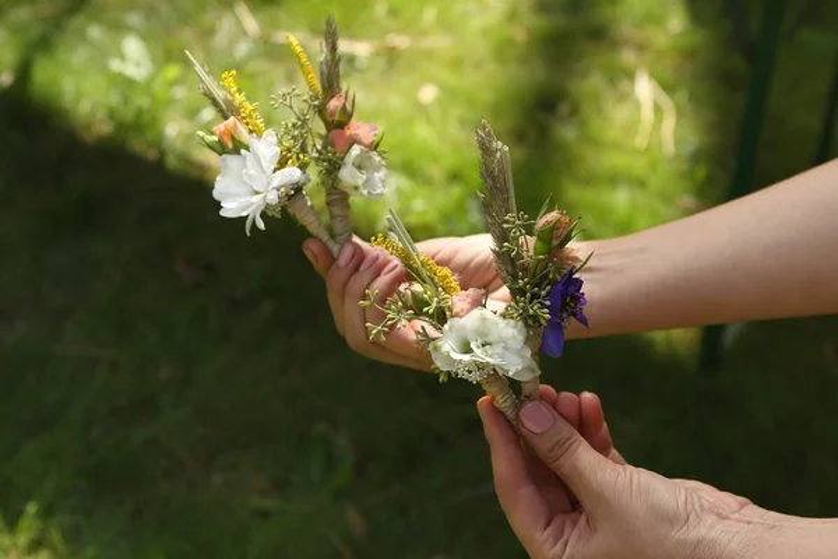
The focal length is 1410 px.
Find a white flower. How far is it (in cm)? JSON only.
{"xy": [483, 347], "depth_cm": 67.2}
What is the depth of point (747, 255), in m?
0.839
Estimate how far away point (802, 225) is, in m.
0.828
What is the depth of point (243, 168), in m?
0.698
